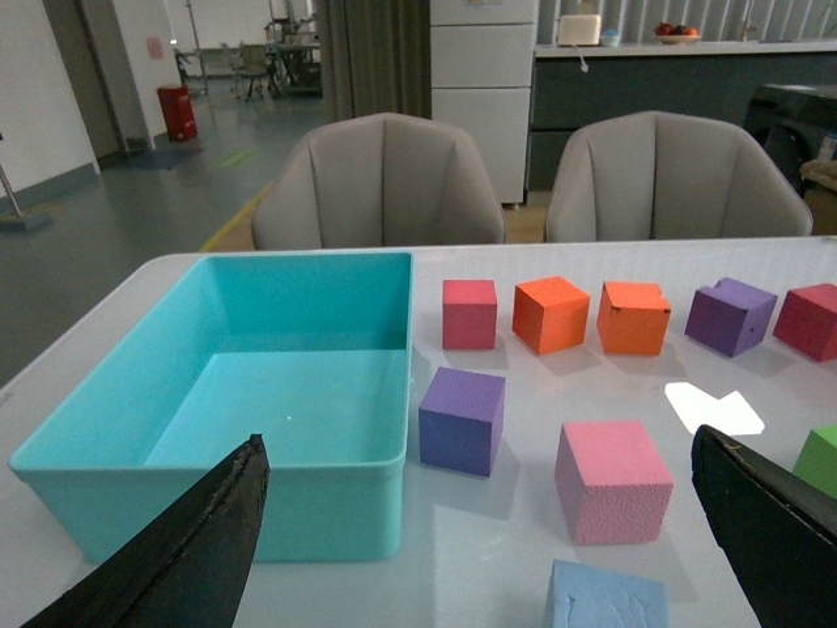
Side to side, the width of the pink cube located at (x=468, y=300) is about 56 millimeters.
A gripper closing on the purple cube located at (x=730, y=313) needs an opening of about 80 millimeters.
Relative to the camera, the block located at (x=615, y=483) sits at a depth of 337 millimeters.
The camera is separated from the turquoise bin by 602 millimeters.
